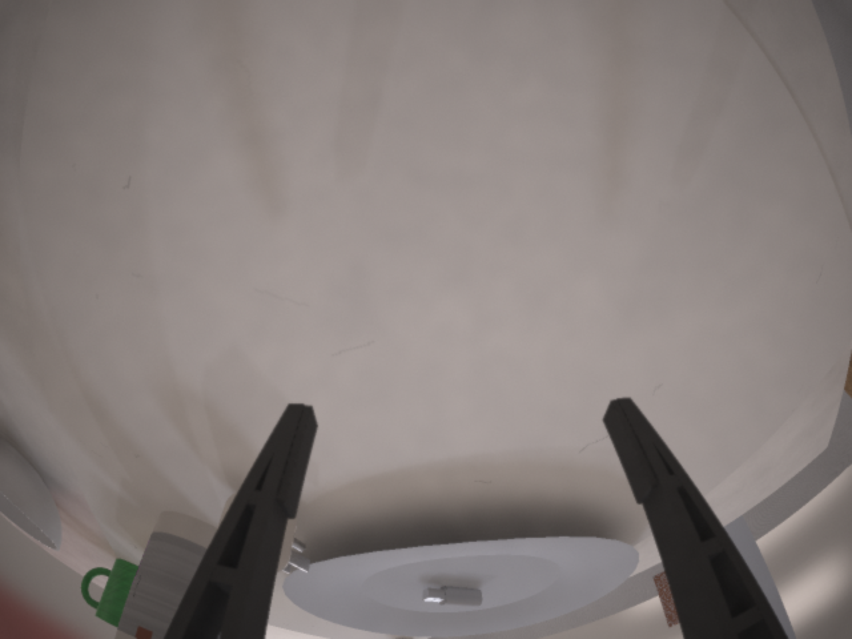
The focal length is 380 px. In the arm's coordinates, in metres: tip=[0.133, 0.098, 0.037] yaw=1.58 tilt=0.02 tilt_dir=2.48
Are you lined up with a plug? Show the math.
Plug: pixel (454, 597)
Spot straight below the gripper: (458, 358)
Offset right in the image ≈ 0.009 m
Offset up in the image ≈ -0.184 m
Image right, in the arm's axes = (cos(yaw), sin(yaw)) = (cos(1.58), sin(1.58)) = (-0.009, 1.000)
Image up, in the arm's axes = (-sin(yaw), cos(yaw)) = (-1.000, -0.009)
Move = offset right × image right + offset up × image up = 0.009 × (-0.009, 1.000) + (-0.184) × (-1.000, -0.009) = (0.184, 0.011) m
Target = tip + move = (0.133, 0.098) + (0.184, 0.011) = (0.317, 0.109) m
Length of the move = √(0.184² + 0.011²) = 0.184 m
Lined up (within 0.02 m)? 0.184 ≥ 0.02, so no
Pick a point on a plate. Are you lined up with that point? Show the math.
Plate: pixel (498, 578)
Spot straight below the gripper: (458, 358)
Offset right in the image ≈ 0.037 m
Offset up in the image ≈ -0.176 m
Image right, in the arm's axes = (cos(yaw), sin(yaw)) = (cos(1.58), sin(1.58)) = (-0.009, 1.000)
Image up, in the arm's axes = (-sin(yaw), cos(yaw)) = (-1.000, -0.009)
Move = offset right × image right + offset up × image up = 0.037 × (-0.009, 1.000) + (-0.176) × (-1.000, -0.009) = (0.176, 0.039) m
Target = tip + move = (0.133, 0.098) + (0.176, 0.039) = (0.309, 0.137) m
Length of the move = √(0.176² + 0.039²) = 0.180 m
Lined up (within 0.02 m)? 0.180 ≥ 0.02, so no
